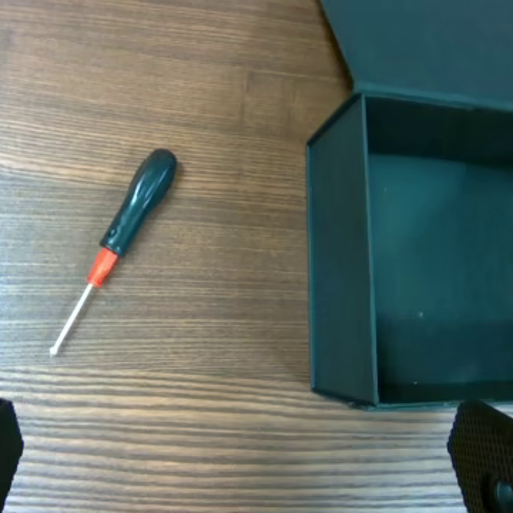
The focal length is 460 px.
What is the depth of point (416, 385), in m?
0.330
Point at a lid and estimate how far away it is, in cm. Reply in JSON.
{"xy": [442, 50], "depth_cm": 31.0}
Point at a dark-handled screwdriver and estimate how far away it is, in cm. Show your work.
Pixel: (154, 177)
Edge pixels: (55, 354), (168, 151)
Size in pixels = sqrt((168 - 55)^2 + (354 - 151)^2) = 232 px
True size ≈ 14.5 cm
Distance from the camera = focal length * true size / size in pixels = 460 * 14.5 / 232 = 28.8 cm
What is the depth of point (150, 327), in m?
0.298
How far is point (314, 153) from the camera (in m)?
0.334
